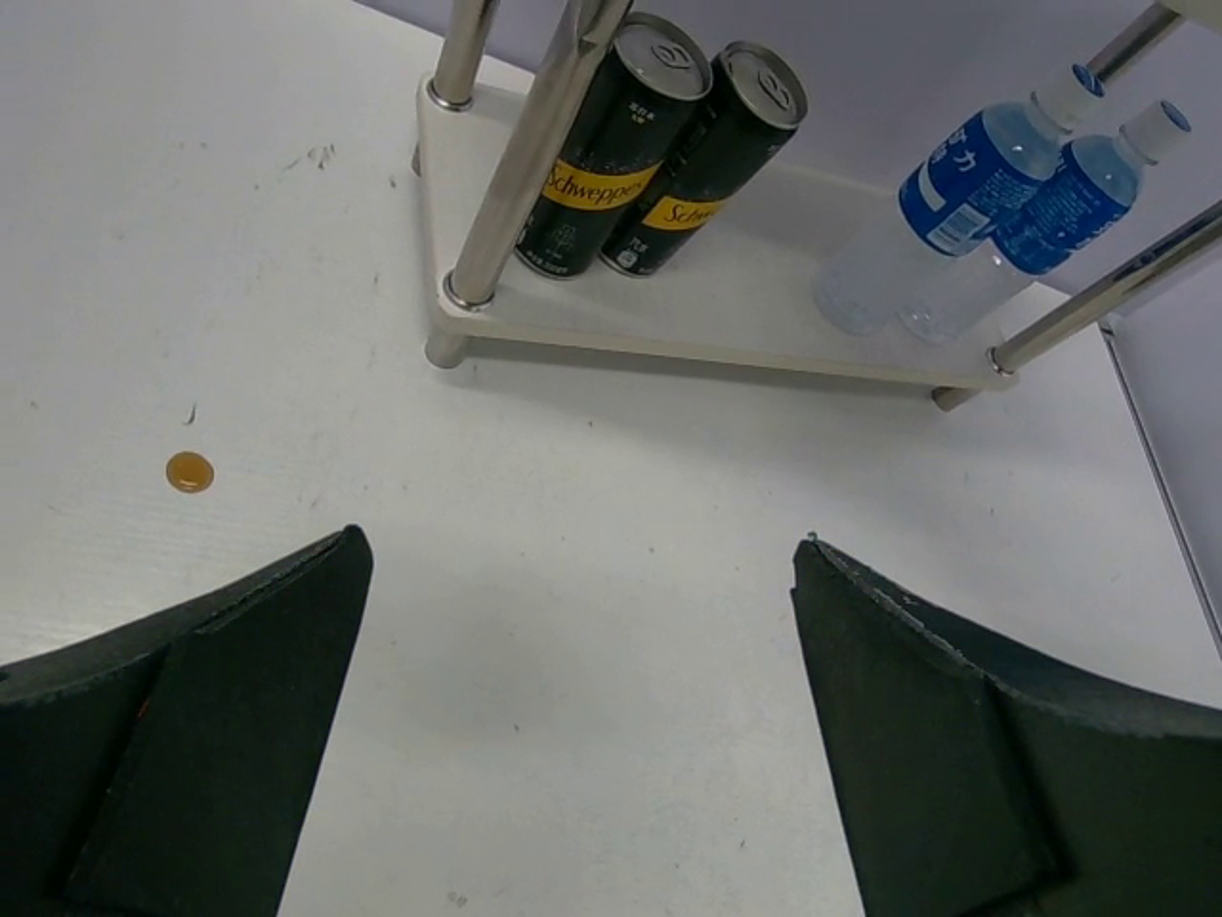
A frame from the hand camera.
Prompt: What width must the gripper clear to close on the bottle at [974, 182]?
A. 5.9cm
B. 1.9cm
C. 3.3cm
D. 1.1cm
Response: A. 5.9cm

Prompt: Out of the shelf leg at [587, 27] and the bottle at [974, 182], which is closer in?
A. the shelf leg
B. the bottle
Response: A. the shelf leg

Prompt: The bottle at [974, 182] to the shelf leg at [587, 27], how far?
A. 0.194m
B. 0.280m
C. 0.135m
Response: B. 0.280m

